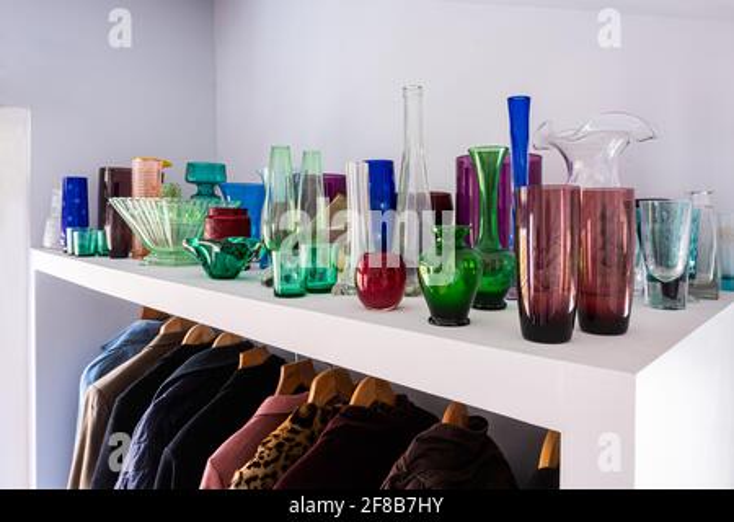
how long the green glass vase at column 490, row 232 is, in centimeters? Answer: 20.7 cm end to end.
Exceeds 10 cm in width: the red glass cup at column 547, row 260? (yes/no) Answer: no
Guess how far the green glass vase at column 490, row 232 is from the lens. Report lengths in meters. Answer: I'd estimate 1.105 m.
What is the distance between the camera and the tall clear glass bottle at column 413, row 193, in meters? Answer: Somewhere near 1.194 m.
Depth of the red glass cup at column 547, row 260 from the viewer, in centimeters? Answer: The red glass cup at column 547, row 260 sits about 89.2 cm away.
